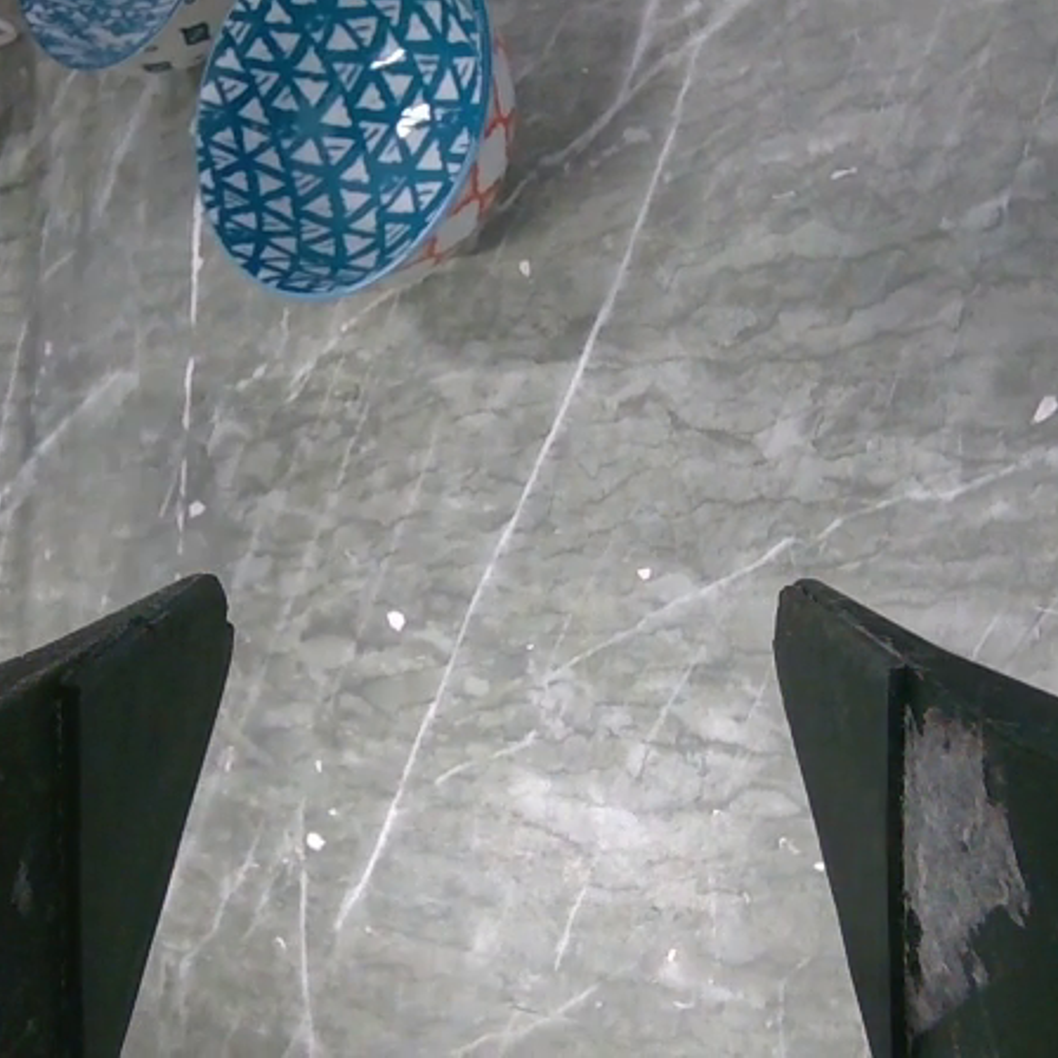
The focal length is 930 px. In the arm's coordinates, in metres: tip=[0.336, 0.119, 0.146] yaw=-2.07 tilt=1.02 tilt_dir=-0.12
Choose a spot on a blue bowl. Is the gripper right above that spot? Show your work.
Blue bowl: pixel (345, 83)
Where the gripper would land: (768, 559)
Error right in the image ≈ -0.141 m
Error up in the image ≈ 0.161 m
Image right, in the arm's axes = (cos(yaw), sin(yaw)) = (cos(-2.07), sin(-2.07)) = (-0.479, -0.878)
Image up, in the arm's axes = (-sin(yaw), cos(yaw)) = (0.878, -0.479)
Move = error right × image right + error up × image up = -0.141 × (-0.479, -0.878) + 0.161 × (0.878, -0.479) = (0.209, 0.047) m
New position = tip + move = (0.336, 0.119) + (0.209, 0.047) = (0.545, 0.166) m
Length of the move = √(0.209² + 0.047²) = 0.214 m
Lined up (within 0.02 m)? 0.214 ≥ 0.02, so no
